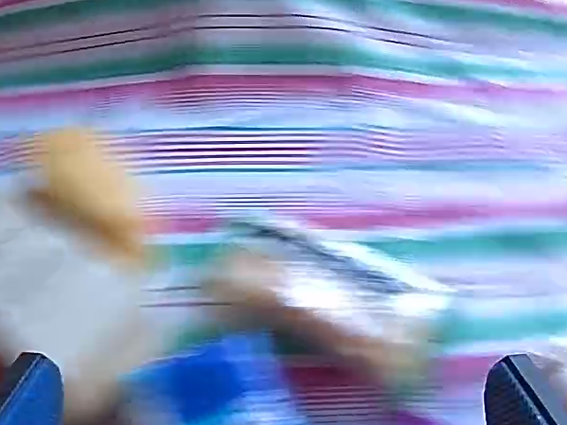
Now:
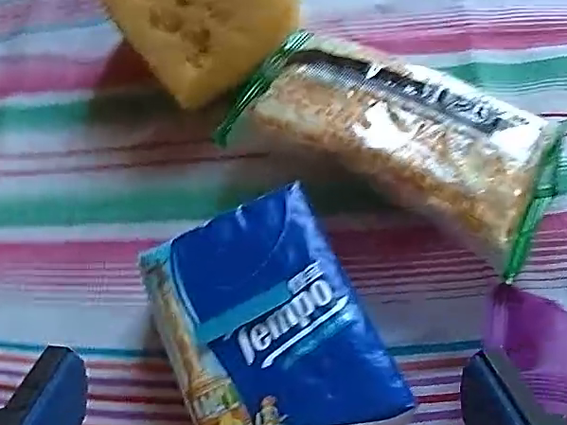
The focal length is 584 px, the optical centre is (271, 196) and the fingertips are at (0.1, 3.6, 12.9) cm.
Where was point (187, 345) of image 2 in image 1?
out of view
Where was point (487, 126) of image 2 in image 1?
[392, 293]
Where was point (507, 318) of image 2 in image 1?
out of view
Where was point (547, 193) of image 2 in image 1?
[439, 343]
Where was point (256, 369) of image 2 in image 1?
out of view
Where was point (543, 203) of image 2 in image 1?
[435, 350]
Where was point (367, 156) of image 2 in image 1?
[294, 312]
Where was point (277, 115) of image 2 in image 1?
[226, 276]
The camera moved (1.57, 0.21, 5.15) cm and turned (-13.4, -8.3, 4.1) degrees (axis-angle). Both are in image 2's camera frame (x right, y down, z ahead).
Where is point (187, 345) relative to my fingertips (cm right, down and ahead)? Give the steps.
Match in image 1: out of view, so can't triangulate
Estimated depth: about 14.8 cm
Right of the camera = (x - centre x) * depth / focal length = (187 - 271) * 14.8 / 584 = -2.1 cm
Down from the camera = (y - centre y) * depth / focal length = (345 - 196) * 14.8 / 584 = 3.8 cm
Offset = (right, down, depth) - fingertips = (-2.1, 3.8, 14.8) - (0.1, 3.6, 12.9) = (-2.2, 0.2, 1.9) cm
Is that point where the fingertips would close? no
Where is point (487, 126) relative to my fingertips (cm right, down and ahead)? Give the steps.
Match in image 1: (392, 293)
Lens distortion: too large to triangulate
Estimated depth: about 16.1 cm
Right of the camera: about 6.3 cm
Down from the camera: about -2.0 cm
Offset = (right, down, depth) - fingertips = (6.3, -2.0, 16.1) - (0.1, 3.6, 12.9) = (6.2, -5.6, 3.2) cm
Is that point where the fingertips would close? no
